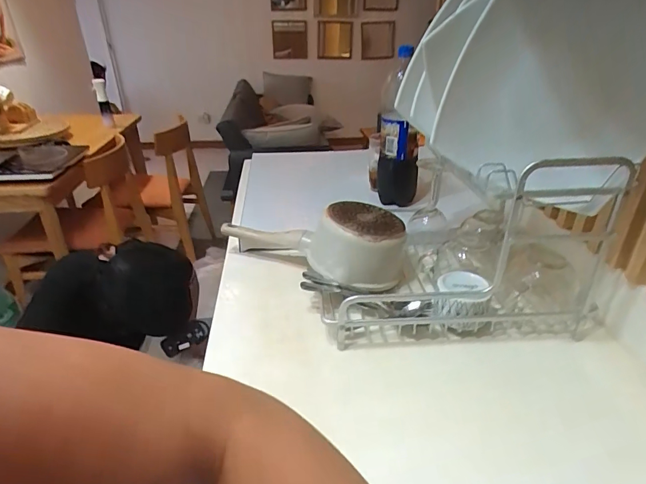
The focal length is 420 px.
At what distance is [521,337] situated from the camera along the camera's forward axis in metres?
0.611

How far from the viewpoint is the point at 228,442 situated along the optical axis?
23.6 centimetres

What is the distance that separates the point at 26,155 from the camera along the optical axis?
1631 mm

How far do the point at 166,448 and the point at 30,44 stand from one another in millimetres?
2559

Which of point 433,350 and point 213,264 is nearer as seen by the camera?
point 433,350

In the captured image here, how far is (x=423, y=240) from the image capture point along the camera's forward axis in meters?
0.818

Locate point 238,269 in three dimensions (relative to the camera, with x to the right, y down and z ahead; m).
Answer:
(-0.152, 0.049, 0.758)

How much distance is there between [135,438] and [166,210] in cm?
195.7

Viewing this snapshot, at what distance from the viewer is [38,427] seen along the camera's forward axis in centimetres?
18.7

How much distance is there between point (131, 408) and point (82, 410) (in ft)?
0.074

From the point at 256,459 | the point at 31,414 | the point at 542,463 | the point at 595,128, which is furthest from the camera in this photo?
the point at 542,463

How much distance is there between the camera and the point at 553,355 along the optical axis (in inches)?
23.05

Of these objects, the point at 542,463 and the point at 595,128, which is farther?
the point at 542,463

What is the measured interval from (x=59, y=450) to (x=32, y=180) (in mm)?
1523

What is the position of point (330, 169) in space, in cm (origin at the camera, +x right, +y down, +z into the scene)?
(2.3, -21.8, 127.0)

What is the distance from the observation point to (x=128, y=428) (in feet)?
0.689

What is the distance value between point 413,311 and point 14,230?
5.242 feet

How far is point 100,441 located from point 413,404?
0.457 metres

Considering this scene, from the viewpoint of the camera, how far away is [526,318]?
59.2 centimetres

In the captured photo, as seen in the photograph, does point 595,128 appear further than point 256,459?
Yes

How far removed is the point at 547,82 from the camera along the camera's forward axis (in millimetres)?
486

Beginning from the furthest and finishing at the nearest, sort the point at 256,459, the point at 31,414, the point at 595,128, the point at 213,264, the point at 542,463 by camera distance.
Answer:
the point at 213,264 > the point at 542,463 > the point at 595,128 > the point at 256,459 > the point at 31,414

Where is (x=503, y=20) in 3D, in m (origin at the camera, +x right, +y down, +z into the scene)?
(0.200, -0.245, 0.466)
